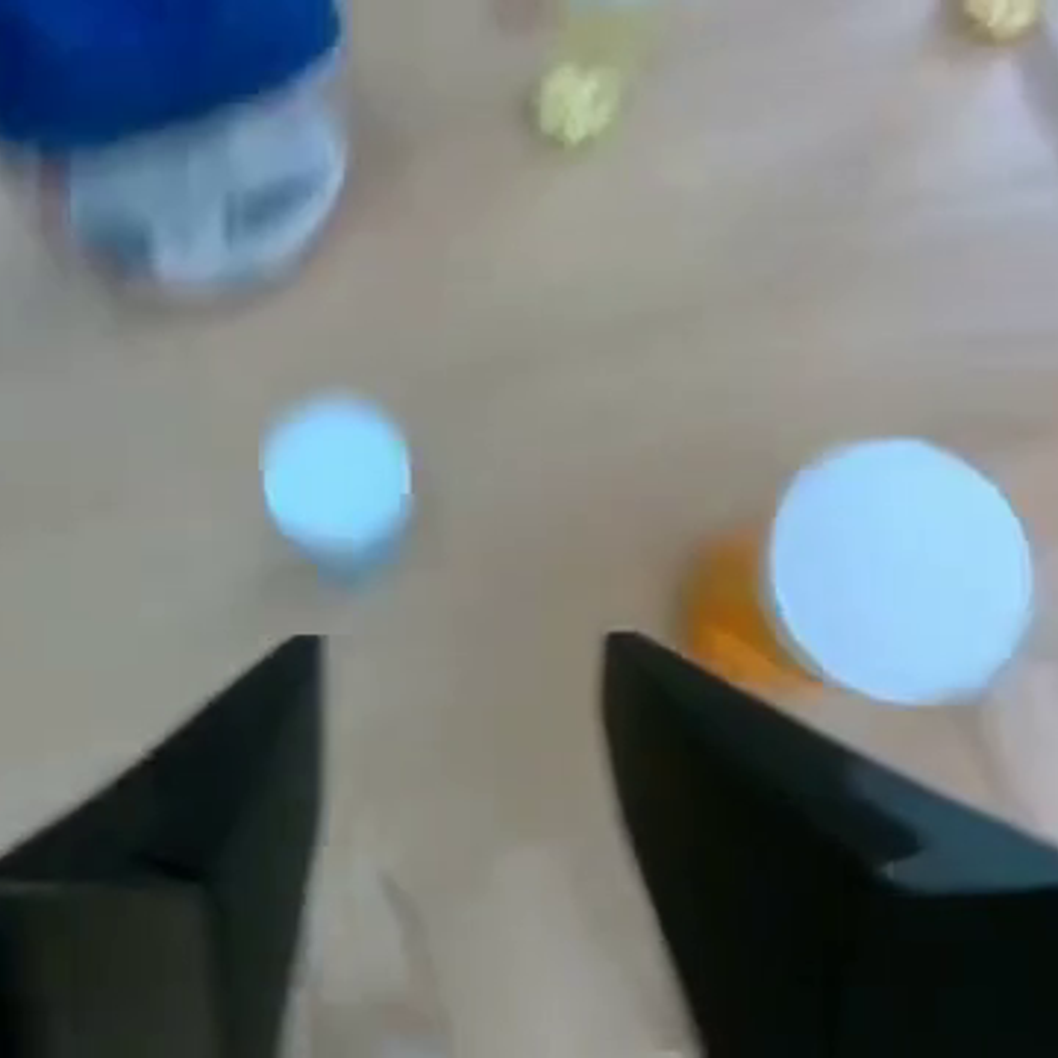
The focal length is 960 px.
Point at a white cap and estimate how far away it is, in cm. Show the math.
Location: (900, 556)
Edges: (899, 439), (899, 703)
Size in the image = 703 − 439 = 264 px
True size ≈ 4.5 cm
Distance = focal length × true size / size in the image = 960 × 4.5 / 264 = 16.4 cm
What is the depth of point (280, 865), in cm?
7.8
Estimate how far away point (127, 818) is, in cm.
6.5
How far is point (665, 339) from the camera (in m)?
0.236
